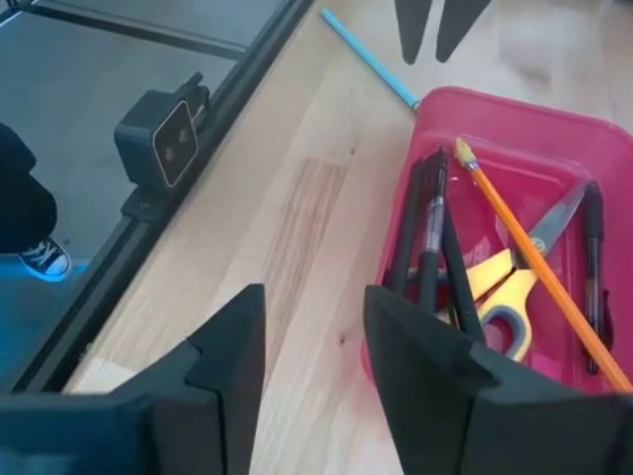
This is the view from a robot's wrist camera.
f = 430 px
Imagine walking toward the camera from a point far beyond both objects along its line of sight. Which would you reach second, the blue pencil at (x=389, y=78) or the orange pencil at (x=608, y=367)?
The orange pencil

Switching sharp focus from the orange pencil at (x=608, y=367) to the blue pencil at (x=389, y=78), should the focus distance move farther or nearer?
Farther

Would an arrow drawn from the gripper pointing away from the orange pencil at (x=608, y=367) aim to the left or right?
Left

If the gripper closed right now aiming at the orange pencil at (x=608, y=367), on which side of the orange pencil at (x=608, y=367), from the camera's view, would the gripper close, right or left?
Left

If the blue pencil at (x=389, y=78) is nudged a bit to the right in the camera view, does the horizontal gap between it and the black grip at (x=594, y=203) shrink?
Yes

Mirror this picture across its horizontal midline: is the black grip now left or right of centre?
Right

